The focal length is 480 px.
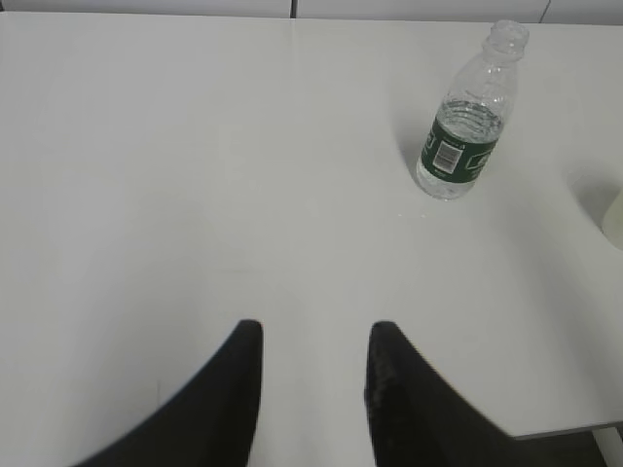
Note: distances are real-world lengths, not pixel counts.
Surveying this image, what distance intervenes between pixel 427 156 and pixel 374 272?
0.120 metres

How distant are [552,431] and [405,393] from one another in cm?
31.6

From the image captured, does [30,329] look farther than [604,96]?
No

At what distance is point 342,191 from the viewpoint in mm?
472

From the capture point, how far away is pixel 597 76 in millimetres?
634

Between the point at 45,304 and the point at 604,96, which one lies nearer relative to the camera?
the point at 45,304

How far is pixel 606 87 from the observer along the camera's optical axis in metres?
0.618

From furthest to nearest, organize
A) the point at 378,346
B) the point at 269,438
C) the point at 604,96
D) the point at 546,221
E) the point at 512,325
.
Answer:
the point at 604,96 > the point at 546,221 > the point at 512,325 > the point at 269,438 > the point at 378,346

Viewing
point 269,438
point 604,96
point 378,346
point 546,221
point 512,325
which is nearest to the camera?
point 378,346

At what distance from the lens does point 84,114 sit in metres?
0.518

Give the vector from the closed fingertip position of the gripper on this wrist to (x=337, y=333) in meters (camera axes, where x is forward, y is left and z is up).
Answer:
(0.252, -0.018, -0.058)

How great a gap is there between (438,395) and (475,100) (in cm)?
33.6

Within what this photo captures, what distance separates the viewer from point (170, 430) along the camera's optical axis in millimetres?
73

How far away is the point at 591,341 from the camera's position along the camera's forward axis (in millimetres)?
384

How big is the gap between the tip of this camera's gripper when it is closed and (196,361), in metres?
0.257

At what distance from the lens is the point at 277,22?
67.0 centimetres

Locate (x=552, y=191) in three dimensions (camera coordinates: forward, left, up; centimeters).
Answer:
(49.0, -24.4, 2.7)

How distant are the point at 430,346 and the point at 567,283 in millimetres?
144

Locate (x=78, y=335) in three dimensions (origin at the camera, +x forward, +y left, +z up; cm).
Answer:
(35.8, 17.3, -8.7)

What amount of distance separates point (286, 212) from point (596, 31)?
0.581 meters

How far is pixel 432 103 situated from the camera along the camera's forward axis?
57.4cm

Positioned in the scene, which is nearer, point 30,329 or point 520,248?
point 30,329

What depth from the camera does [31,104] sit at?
52.2 cm

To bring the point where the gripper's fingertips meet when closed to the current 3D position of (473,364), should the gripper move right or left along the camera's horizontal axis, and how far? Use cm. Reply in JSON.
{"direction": "right", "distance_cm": 12.0}

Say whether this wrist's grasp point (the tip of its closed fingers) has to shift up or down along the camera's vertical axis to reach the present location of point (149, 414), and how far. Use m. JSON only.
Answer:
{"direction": "down", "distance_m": 0.102}

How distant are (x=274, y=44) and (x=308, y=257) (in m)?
0.345

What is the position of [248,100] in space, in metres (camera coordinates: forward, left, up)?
(0.554, 0.073, 0.135)
